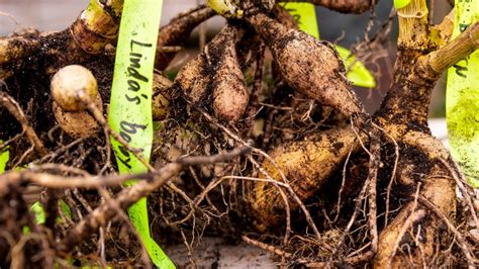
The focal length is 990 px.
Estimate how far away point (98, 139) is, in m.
0.687
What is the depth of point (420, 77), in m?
0.719
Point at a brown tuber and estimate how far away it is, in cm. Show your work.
Location: (308, 65)
Opposite edges: (254, 14), (362, 112)
Size in pixels = sqrt((362 - 254)^2 + (112 - 14)^2) = 146 px
Physical size ≈ 10.5 cm
Distance from the camera = focal length * physical size / size in pixels = 990 * 10.5 / 146 = 71.2 cm
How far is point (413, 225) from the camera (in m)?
0.660
